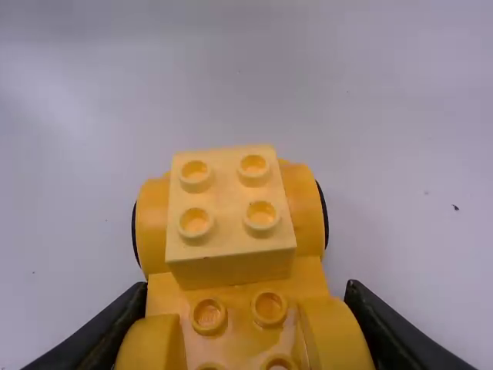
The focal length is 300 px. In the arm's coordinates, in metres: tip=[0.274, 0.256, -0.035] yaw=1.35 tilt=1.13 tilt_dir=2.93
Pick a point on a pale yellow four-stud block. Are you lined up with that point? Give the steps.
Pale yellow four-stud block: at (229, 202)
Spot straight below the gripper: (249, 299)
Error right in the picture: about -0.004 m
Error up in the picture: about 0.013 m
Picture right, in the arm's axes = (cos(yaw), sin(yaw)) = (cos(1.35), sin(1.35)) = (0.219, 0.976)
Picture up, in the arm's axes = (-sin(yaw), cos(yaw)) = (-0.976, 0.219)
Move = error right * picture right + error up * picture up = -0.004 * (0.219, 0.976) + 0.013 * (-0.976, 0.219) = (-0.014, -0.001) m
New position = tip + move = (0.274, 0.256) + (-0.014, -0.001) = (0.260, 0.255) m
Distance to move = sqrt((-0.014)^2 + (-0.001)^2) = 0.014 m
Lined up (within 0.02 m)? 0.014 < 0.02, so yes
